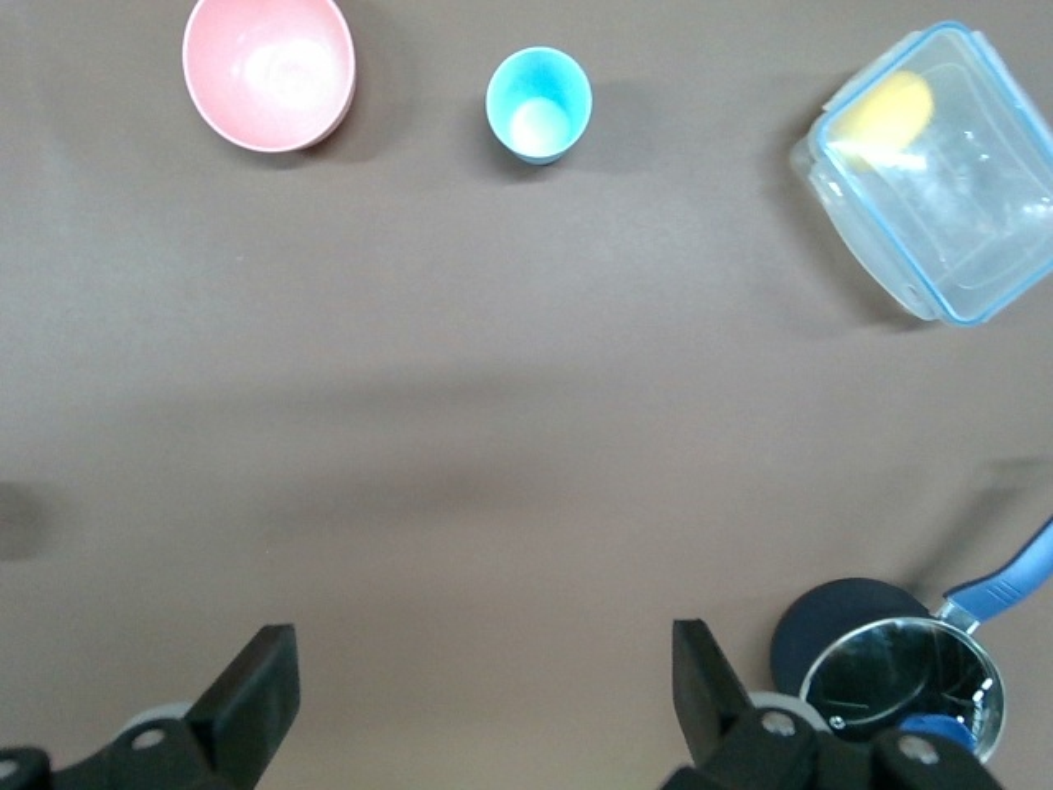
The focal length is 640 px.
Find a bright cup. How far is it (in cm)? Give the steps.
Pixel: (269, 65)
Edges: (185, 76), (354, 76)
Size in the image = 354 - 185 = 169 px
True size ≈ 13.3 cm
Depth = focal length × true size / size in the image = 640 × 13.3 / 169 = 50.4 cm
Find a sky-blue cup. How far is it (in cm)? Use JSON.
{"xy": [538, 94], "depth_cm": 53.7}
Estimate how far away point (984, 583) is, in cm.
51.7
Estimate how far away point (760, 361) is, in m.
0.573
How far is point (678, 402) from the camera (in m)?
0.582
